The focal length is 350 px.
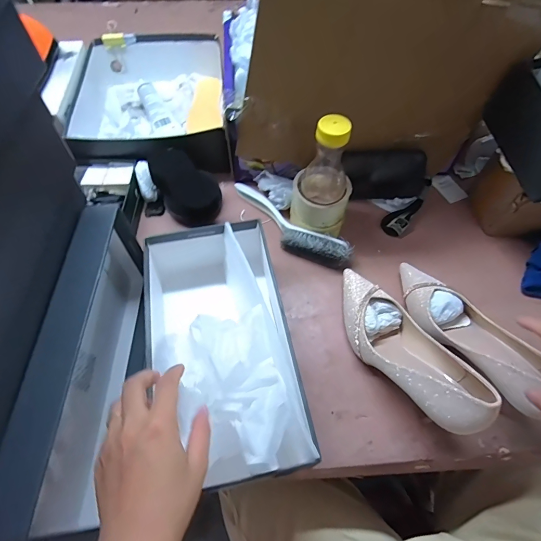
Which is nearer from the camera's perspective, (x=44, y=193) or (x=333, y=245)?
(x=44, y=193)

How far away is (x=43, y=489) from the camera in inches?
12.31

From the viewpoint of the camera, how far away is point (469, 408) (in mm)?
327

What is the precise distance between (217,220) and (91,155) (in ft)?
0.76

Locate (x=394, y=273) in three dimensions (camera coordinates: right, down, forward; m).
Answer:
(0.192, 0.005, 0.546)

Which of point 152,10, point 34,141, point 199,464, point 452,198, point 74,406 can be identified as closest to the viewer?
point 199,464

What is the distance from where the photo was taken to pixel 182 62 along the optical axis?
75.9 centimetres

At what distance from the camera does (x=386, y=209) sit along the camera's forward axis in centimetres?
60.2

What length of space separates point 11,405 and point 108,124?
47.6cm

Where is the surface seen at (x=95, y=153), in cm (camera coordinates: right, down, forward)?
(-28.5, -19.2, 57.6)

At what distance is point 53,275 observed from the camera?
1.119 feet

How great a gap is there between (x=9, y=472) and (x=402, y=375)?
36.0 cm

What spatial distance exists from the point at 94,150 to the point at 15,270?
356 mm

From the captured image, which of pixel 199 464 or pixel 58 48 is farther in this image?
pixel 58 48

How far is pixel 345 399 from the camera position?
0.44 metres

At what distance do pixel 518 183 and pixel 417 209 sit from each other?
0.472ft

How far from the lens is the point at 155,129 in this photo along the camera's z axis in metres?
0.68

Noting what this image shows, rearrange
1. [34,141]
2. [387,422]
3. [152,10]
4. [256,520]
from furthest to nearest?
[152,10] > [256,520] > [387,422] > [34,141]

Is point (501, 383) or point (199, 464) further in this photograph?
point (501, 383)

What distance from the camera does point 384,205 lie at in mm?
607

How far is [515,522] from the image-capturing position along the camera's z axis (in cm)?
44.5

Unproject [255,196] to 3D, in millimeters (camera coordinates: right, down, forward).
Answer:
(-25, -123, 584)

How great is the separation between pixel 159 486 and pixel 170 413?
4.8cm
